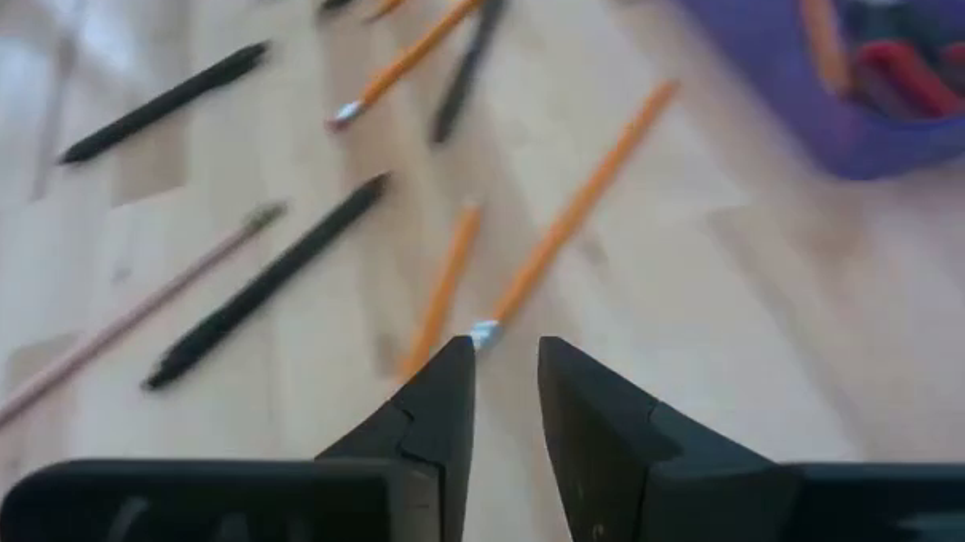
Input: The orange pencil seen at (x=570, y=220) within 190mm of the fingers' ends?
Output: yes
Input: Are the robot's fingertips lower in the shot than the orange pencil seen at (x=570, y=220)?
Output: yes
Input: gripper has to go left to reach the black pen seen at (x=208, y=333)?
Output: yes
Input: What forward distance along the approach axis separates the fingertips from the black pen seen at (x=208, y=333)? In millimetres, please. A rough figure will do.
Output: 108mm
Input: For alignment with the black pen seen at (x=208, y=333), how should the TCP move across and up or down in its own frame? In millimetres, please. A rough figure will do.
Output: left: 121mm, down: 52mm
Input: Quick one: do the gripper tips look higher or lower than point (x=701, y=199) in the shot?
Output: lower
